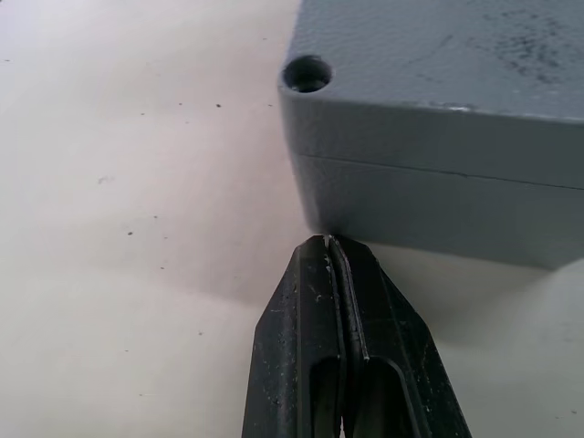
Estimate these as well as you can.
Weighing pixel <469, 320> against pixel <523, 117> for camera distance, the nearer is pixel <523, 117>.
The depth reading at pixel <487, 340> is 8.8 centimeters.
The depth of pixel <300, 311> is 6.4 centimeters.
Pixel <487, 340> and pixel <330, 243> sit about 4.6 centimeters from each other.
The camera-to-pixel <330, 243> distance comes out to 9.0 centimeters.
